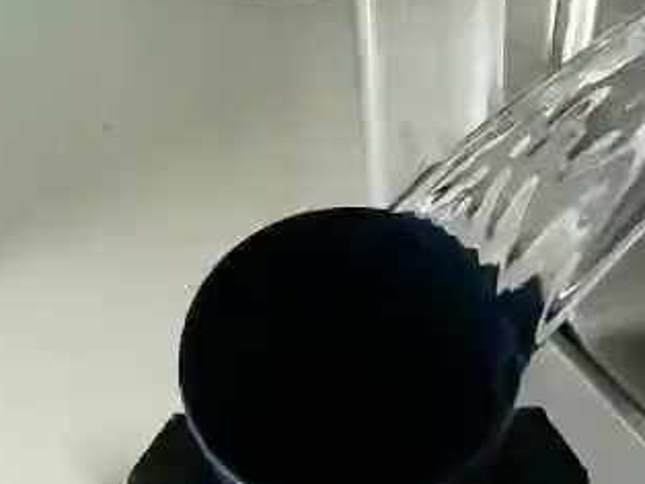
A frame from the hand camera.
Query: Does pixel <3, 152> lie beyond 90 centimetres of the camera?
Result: Nope.
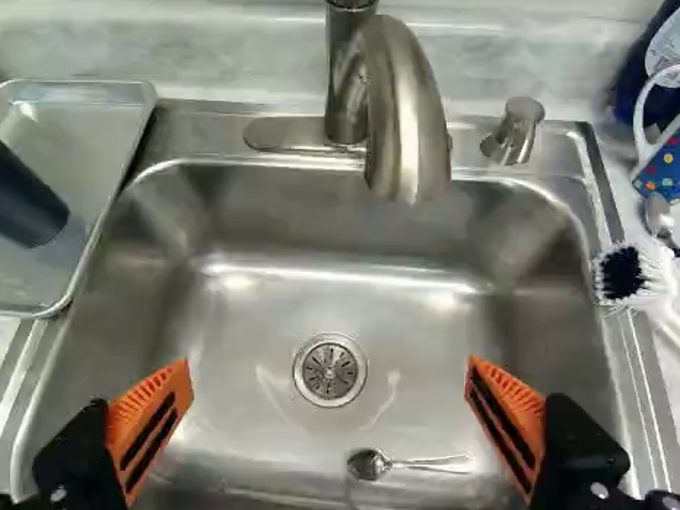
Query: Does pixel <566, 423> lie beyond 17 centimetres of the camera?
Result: Nope.
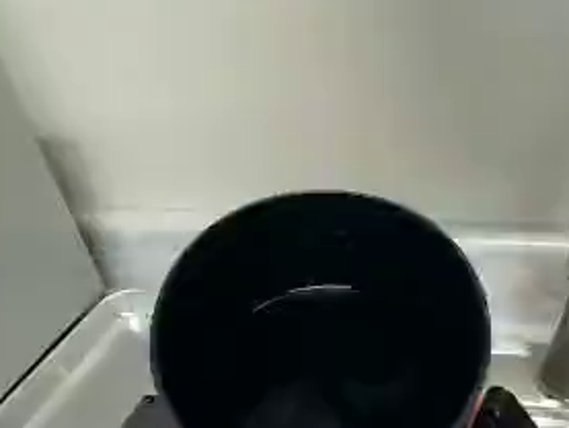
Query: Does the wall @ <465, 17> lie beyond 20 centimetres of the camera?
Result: Yep.
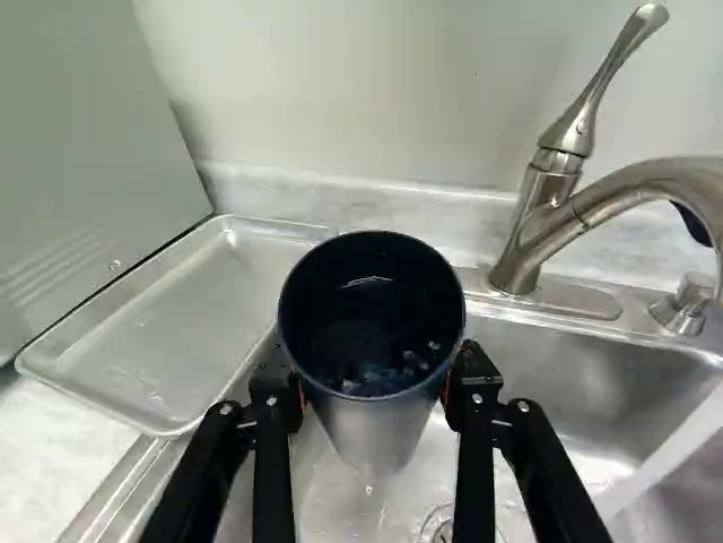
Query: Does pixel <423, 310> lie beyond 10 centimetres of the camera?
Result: Yep.
